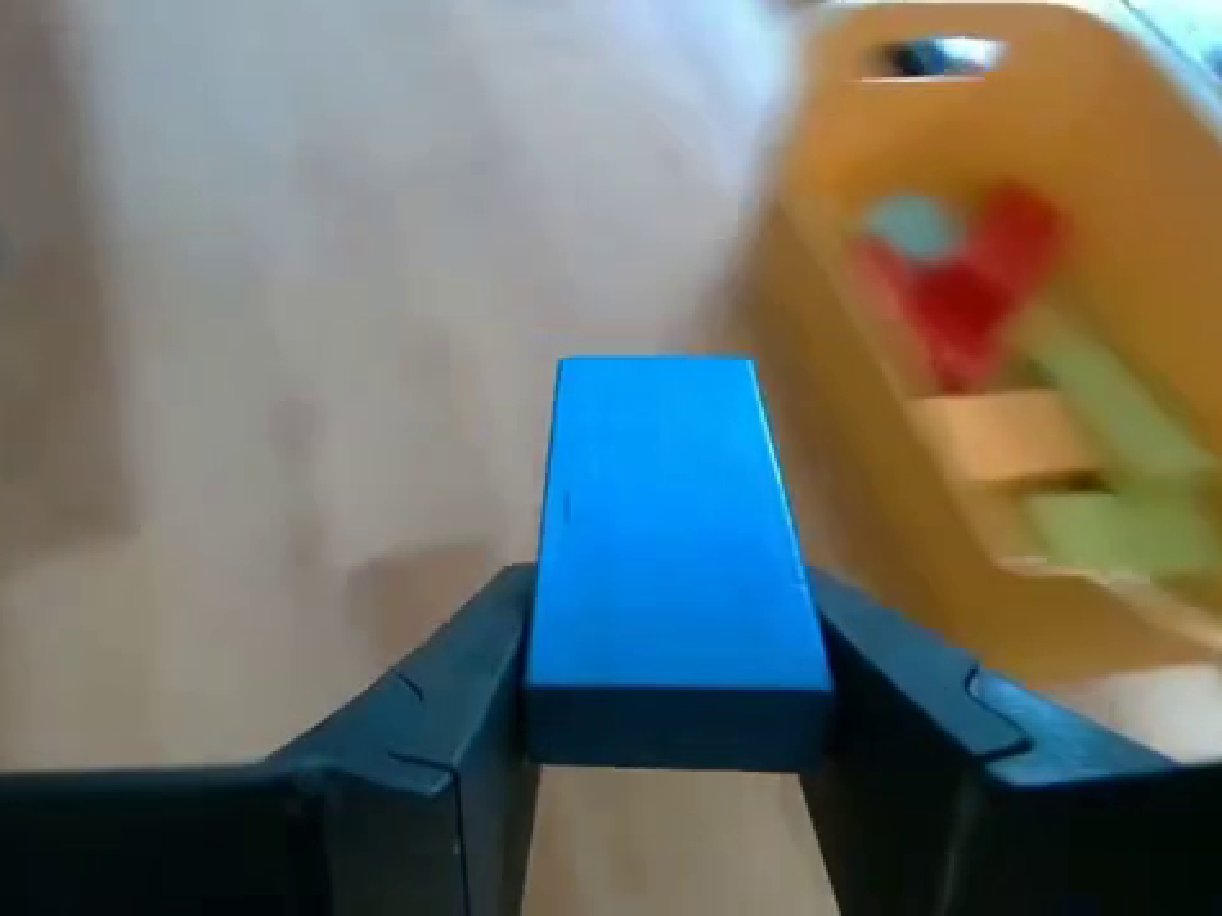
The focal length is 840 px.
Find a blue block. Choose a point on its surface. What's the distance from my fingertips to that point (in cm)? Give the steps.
Where the fingertips would meet: pixel (673, 598), depth ≈ 10.9 cm
Blue block: pixel (680, 675), depth ≈ 7.9 cm
Forward = object depth − fingertip depth = 7.9 − 10.9 = -3.0 cm
Right of the fingertips ≈ -0.2 cm
Down from the fingertips ≈ 0.2 cm
Distance = √(forward² + right² + down²) = √((-3.0)² + (-0.2)² + 0.2²) = 3.0 cm
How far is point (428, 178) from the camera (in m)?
0.28
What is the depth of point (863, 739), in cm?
7.6
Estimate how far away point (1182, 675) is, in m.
0.25
